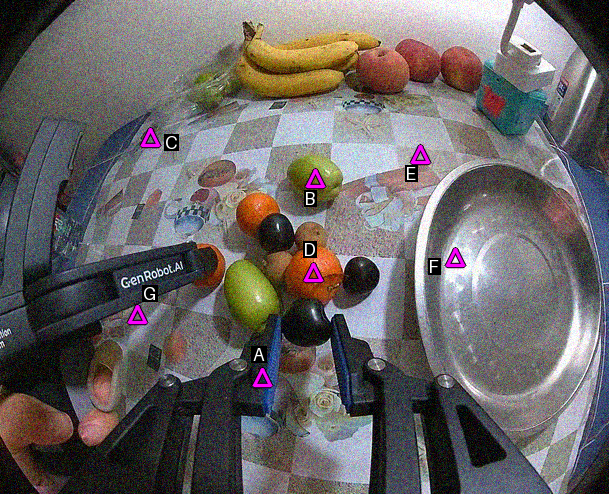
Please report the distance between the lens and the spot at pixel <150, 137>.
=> 34.5 cm
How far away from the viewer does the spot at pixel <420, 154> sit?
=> 20.1 cm
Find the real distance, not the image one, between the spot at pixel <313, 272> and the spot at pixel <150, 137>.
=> 44.8 cm
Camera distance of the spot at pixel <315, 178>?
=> 17.6 cm
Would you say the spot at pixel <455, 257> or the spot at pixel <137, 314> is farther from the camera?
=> The spot at pixel <137, 314>
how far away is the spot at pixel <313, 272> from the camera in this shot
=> 14.8 cm
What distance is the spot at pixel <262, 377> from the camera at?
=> 7.5 cm
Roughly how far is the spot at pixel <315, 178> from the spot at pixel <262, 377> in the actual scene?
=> 15.0 cm
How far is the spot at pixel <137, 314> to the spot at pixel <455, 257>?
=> 32.1 cm
